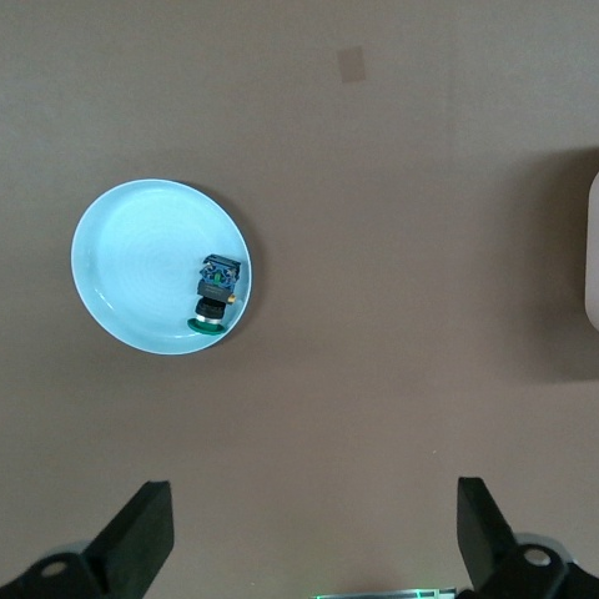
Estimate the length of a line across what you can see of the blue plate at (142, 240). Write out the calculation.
Real size ≈ 18.0 cm
Edges: (102, 326), (220, 208)
Size in the image = √((220 - 102)² + (326 - 208)²) = 167 px
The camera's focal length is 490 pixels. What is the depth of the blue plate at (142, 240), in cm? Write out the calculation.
Depth = focal length × real size / size in the image = 490 × 18.0 / 167 = 52.8 cm
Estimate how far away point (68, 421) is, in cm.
56.2
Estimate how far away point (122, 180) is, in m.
0.486
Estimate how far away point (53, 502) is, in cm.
59.4
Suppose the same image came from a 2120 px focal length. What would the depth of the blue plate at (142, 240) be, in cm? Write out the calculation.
Depth = focal length × real size / size in the image = 2120 × 18.0 / 167 = 228.5 cm
